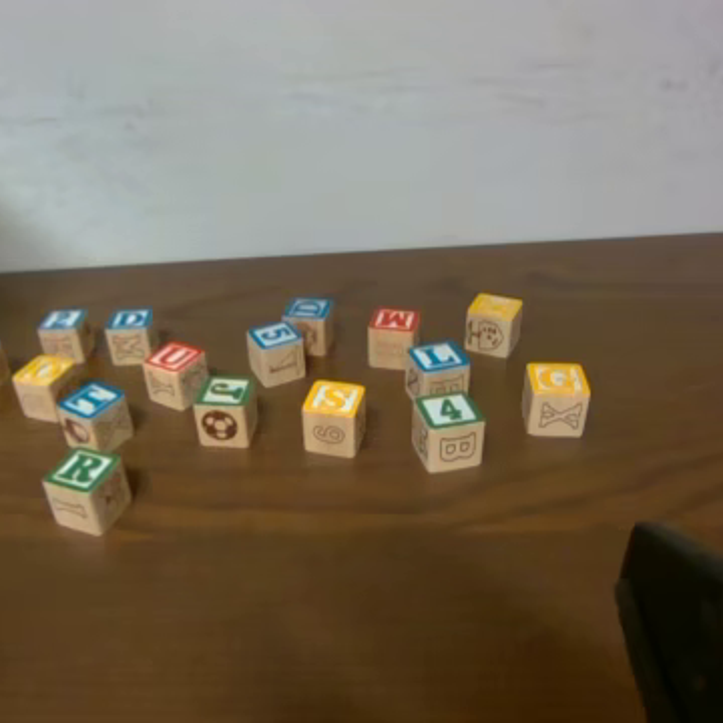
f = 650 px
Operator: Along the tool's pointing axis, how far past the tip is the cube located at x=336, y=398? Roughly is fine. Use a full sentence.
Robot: For the fingertips to be even with the cube located at x=336, y=398, the arm must advance 0.25 meters.
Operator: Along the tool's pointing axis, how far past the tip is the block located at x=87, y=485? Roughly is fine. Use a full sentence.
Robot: For the fingertips to be even with the block located at x=87, y=485, the arm must advance 0.19 meters.
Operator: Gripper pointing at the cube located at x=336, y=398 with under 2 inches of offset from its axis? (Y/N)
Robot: N.
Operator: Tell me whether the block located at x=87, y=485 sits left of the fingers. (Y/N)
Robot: Y.
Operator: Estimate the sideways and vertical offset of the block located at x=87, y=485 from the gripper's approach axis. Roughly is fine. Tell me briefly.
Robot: Shift 0.09 meters left and 0.12 meters down.
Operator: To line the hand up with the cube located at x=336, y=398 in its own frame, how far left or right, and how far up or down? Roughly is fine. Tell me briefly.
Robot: The gripper should go 0.03 meters right and 0.10 meters down.
